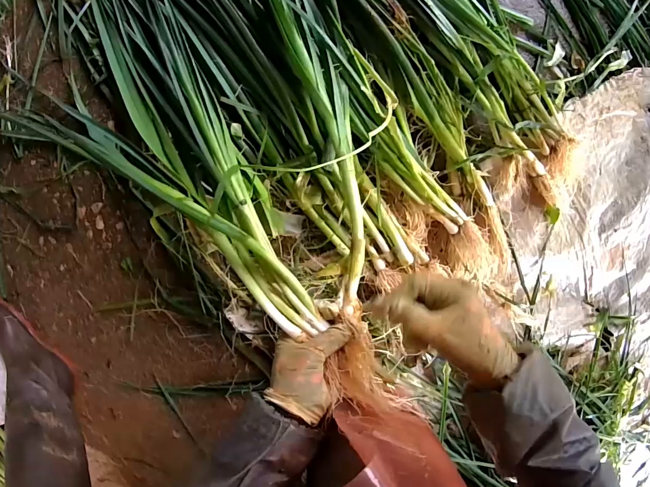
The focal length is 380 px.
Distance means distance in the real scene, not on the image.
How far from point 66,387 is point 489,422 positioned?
1.974 feet

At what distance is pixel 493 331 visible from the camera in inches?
12.07

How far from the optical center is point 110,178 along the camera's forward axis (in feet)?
1.631

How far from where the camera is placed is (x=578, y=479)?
246mm

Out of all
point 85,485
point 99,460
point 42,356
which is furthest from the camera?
point 99,460

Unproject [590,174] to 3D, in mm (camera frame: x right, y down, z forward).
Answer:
(490, -140, 574)

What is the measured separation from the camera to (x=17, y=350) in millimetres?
435

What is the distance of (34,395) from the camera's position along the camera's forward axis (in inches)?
16.00

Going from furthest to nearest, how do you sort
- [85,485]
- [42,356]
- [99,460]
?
[99,460] → [42,356] → [85,485]

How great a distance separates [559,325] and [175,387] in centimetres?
67.4

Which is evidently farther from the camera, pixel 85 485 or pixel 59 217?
pixel 59 217

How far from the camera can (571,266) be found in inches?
23.08

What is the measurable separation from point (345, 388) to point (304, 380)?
58mm

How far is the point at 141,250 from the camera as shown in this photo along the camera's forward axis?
1.685 feet

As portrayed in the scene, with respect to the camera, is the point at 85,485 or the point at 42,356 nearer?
the point at 85,485

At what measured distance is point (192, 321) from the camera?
0.539m

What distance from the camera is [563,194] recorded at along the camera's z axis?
1.848ft

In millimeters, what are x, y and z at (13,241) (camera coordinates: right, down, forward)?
(-526, -18, 490)

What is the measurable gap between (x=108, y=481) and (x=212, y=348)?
38.4 centimetres

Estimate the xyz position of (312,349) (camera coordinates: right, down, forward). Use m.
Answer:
(-0.011, 0.102, 0.361)

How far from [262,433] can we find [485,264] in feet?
1.213

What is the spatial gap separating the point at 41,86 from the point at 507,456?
0.815 metres
